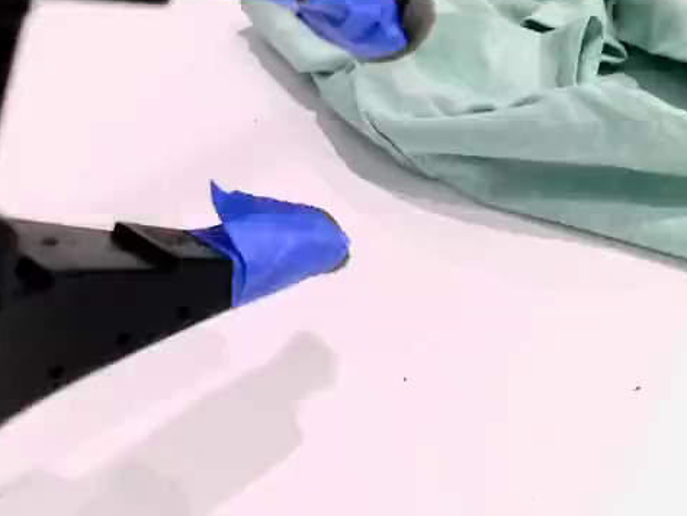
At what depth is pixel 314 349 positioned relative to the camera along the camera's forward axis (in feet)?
0.531

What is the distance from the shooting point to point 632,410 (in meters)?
0.141

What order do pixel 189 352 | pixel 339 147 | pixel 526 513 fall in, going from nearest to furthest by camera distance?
1. pixel 526 513
2. pixel 189 352
3. pixel 339 147

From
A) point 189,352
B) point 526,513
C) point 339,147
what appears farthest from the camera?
point 339,147

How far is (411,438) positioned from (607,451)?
0.043 meters

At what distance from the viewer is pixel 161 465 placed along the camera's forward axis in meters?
0.141

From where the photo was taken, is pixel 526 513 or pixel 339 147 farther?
pixel 339 147

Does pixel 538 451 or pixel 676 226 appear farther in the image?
pixel 676 226

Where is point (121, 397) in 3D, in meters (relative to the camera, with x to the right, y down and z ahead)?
(-0.052, 0.036, 0.155)

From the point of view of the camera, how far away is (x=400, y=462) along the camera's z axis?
5.36 inches

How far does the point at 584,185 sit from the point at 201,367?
127mm

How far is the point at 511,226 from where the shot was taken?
192mm

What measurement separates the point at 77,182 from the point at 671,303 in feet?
0.633

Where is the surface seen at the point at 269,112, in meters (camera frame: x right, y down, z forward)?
(-0.029, -0.065, 0.255)

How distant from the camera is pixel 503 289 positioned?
0.565ft

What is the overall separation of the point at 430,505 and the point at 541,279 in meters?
0.077

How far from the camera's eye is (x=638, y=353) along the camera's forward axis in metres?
0.153

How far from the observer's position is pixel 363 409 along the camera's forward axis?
14.7 cm

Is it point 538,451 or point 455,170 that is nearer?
point 538,451

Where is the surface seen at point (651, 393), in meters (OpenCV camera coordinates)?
(0.073, 0.035, 0.144)

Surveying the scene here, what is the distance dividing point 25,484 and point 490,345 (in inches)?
4.25

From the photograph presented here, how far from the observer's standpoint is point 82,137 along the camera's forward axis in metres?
0.247

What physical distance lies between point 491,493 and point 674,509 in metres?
0.036
